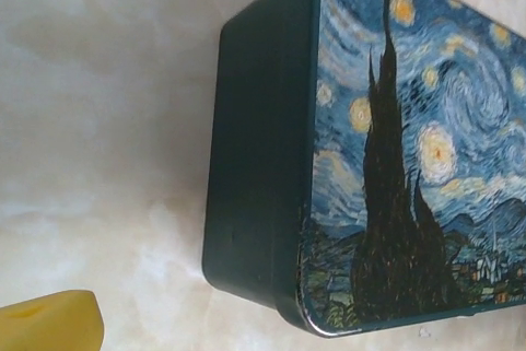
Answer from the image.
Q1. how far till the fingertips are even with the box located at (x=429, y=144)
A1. about 0.079 m

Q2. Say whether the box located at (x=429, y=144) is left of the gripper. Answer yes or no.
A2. no

